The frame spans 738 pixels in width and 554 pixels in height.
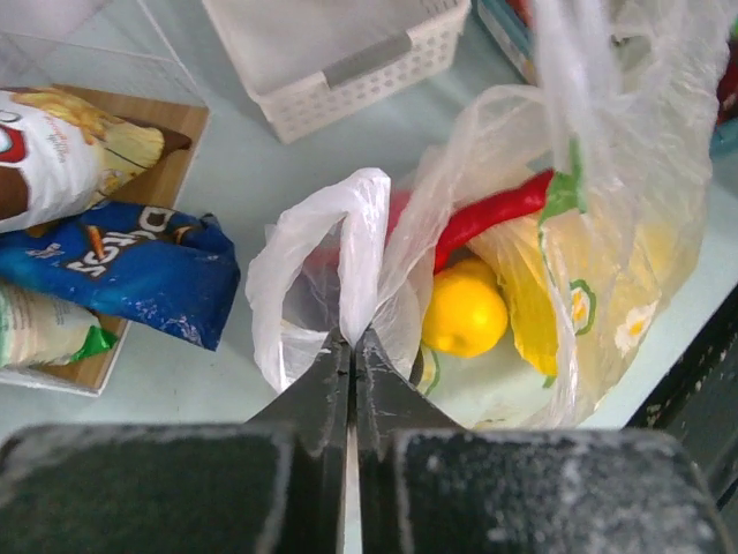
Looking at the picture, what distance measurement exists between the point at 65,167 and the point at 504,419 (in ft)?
1.285

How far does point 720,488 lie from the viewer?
0.367 m

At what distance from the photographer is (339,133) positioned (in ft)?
1.621

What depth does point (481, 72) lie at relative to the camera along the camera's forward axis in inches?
19.70

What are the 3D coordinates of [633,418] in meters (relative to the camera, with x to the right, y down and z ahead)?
(0.213, 0.114, 0.399)

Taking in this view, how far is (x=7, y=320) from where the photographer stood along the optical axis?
353mm

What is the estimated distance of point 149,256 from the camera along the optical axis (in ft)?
1.239

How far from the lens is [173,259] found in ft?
1.254

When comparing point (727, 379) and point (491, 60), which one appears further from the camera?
point (491, 60)

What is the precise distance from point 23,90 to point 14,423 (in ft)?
0.939

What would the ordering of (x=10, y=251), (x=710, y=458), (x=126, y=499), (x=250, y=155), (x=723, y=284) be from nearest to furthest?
(x=126, y=499), (x=10, y=251), (x=710, y=458), (x=723, y=284), (x=250, y=155)

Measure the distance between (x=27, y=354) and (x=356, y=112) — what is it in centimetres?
35.9

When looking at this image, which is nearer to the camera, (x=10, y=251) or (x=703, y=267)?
(x=10, y=251)

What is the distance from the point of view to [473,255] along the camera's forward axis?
40.4 cm

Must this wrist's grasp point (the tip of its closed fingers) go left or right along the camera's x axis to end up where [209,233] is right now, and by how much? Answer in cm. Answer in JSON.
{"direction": "left", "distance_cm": 13.2}

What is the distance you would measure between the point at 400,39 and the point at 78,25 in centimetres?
41.3

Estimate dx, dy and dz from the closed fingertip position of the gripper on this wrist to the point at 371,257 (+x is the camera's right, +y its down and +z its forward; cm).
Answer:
(0.5, -2.4, -2.7)

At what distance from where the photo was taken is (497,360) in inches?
16.29

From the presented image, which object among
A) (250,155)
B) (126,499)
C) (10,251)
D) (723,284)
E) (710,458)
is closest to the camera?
(126,499)

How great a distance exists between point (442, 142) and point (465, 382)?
228 millimetres

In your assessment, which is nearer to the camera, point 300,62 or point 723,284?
point 723,284

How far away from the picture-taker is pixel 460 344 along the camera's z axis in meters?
0.380

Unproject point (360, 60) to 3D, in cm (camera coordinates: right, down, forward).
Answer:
(-0.7, -18.4, 42.0)

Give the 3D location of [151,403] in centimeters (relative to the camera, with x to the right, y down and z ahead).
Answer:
(-19.0, 11.0, 42.8)

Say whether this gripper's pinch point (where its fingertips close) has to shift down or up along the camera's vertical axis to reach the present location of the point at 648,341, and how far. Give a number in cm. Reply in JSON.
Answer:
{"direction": "down", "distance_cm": 3.4}

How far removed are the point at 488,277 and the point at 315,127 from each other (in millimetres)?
233

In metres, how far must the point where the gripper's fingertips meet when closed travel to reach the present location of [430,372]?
0.257
